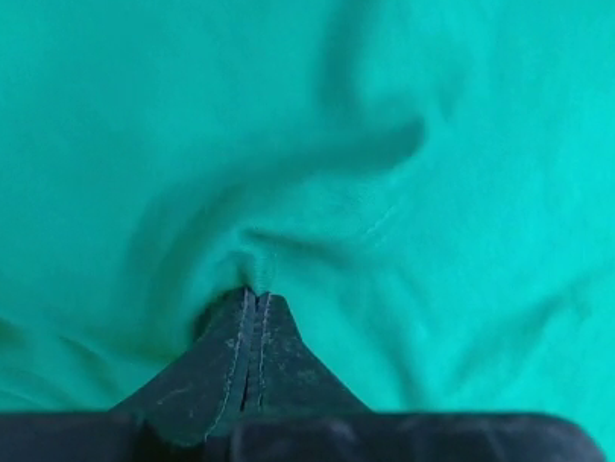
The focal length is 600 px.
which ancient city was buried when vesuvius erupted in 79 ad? pompeii
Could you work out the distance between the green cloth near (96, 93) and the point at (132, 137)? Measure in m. 0.014 metres
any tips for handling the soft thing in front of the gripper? pinch a fold of it and lift slowly so it doesn't snag or slip.
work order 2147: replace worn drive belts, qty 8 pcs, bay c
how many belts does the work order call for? 8 pcs
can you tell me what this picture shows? it's a close-up of dark gripper fingers closed together against a creased teal-green cloth.
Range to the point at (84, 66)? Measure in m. 0.137 metres
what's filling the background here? wrinkled green fabric
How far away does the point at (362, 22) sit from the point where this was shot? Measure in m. 0.157 metres
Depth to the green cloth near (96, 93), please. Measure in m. 0.140 metres
